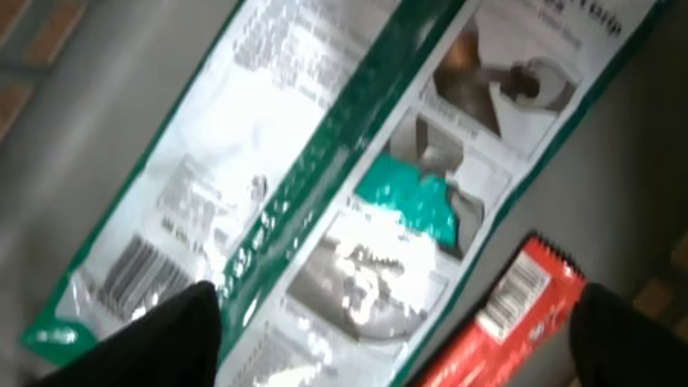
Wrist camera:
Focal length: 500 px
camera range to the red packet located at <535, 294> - 20 cm
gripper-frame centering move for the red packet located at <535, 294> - right 6 cm, down 7 cm
